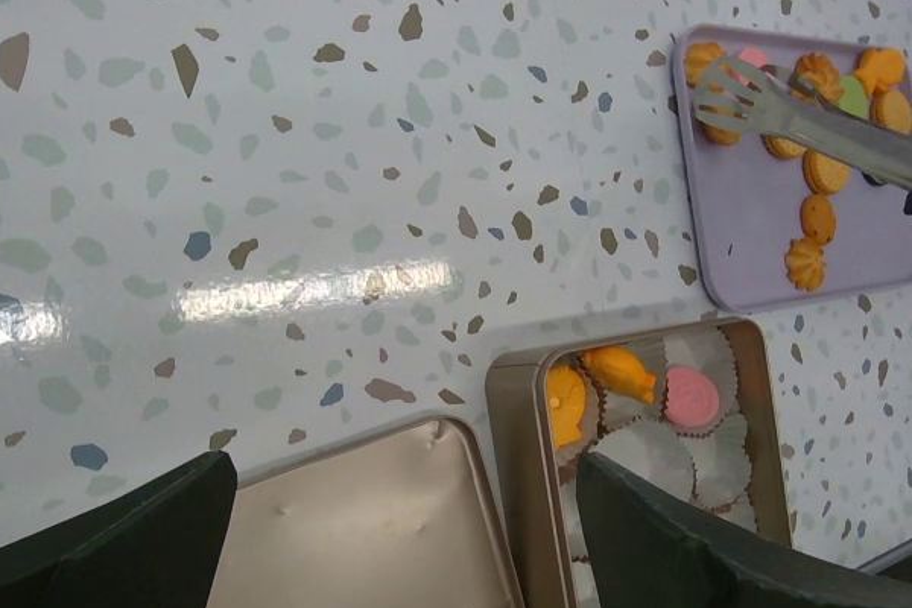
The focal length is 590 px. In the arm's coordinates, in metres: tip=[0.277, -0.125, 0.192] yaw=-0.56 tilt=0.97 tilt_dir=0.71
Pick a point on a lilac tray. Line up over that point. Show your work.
Lilac tray: pixel (748, 193)
Spot straight below the gripper: (280, 433)
Offset right in the image: about 0.363 m
Offset up in the image: about 0.184 m
Image right, in the arm's axes = (cos(yaw), sin(yaw)) = (cos(-0.56), sin(-0.56)) = (0.847, -0.531)
Image up, in the arm's axes = (-sin(yaw), cos(yaw)) = (0.531, 0.847)
Move = offset right * image right + offset up * image up = 0.363 * (0.847, -0.531) + 0.184 * (0.531, 0.847) = (0.405, -0.037) m
Goal = tip + move = (0.277, -0.125) + (0.405, -0.037) = (0.682, -0.162) m
Length of the move = sqrt(0.405^2 + (-0.037)^2) = 0.407 m
Lined up already (within 0.02 m)? 0.407 >= 0.02, so no
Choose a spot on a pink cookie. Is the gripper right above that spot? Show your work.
Pink cookie: pixel (690, 391)
Spot straight below the gripper: (280, 433)
Offset right in the image: about 0.275 m
Offset up in the image: about 0.025 m
Image right, in the arm's axes = (cos(yaw), sin(yaw)) = (cos(-0.56), sin(-0.56)) = (0.847, -0.531)
Image up, in the arm's axes = (-sin(yaw), cos(yaw)) = (0.531, 0.847)
Move = offset right * image right + offset up * image up = 0.275 * (0.847, -0.531) + 0.025 * (0.531, 0.847) = (0.246, -0.125) m
Goal = tip + move = (0.277, -0.125) + (0.246, -0.125) = (0.523, -0.250) m
Length of the move = sqrt(0.246^2 + (-0.125)^2) = 0.276 m
Lined up (within 0.02 m)? 0.276 >= 0.02, so no
